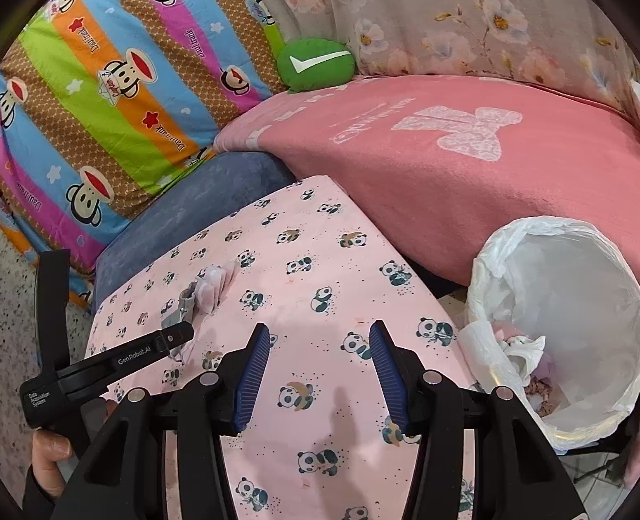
The estimated depth of the surface at [377, 256] from the camera is 289 millimetres.
The direct distance between the surface at [329, 305] and the surface at [399, 209] works out to 252 millimetres.
Looking through the camera, the surface at [459, 406] is about 60 millimetres away.
The segment joining the surface at [460, 231] and the surface at [325, 212] has a length of 208 millimetres.
The distance from the camera to the surface at [276, 446] comes out to 178 millimetres.
